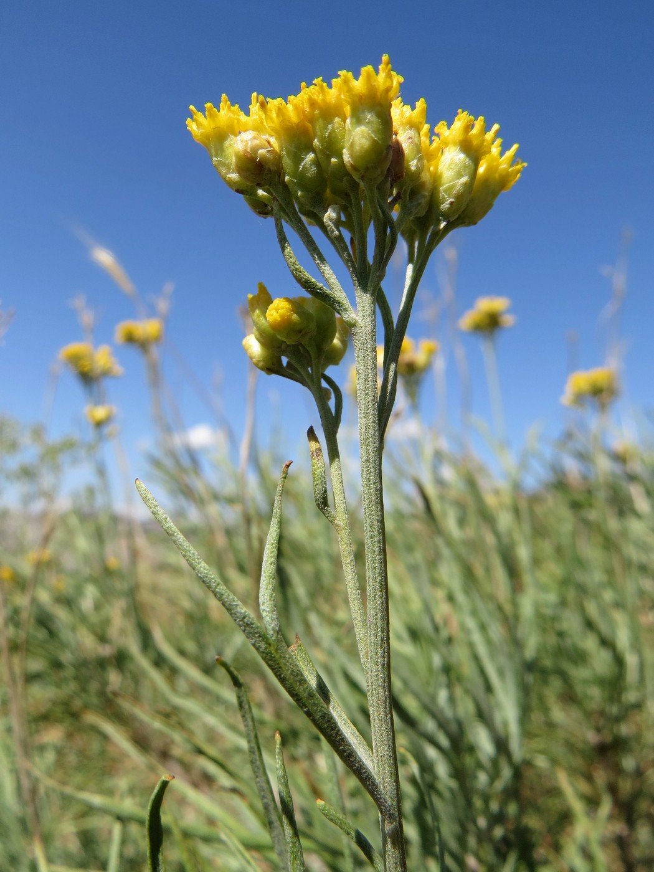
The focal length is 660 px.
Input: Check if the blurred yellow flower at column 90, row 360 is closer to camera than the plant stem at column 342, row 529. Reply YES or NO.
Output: NO.
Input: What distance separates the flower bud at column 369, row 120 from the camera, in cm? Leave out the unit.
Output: 7
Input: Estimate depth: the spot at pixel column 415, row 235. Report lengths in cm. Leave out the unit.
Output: 9
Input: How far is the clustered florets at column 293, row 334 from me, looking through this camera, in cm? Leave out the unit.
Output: 8
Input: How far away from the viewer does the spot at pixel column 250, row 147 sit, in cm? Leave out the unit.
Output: 8
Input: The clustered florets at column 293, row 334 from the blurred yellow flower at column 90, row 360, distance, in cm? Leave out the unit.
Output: 26
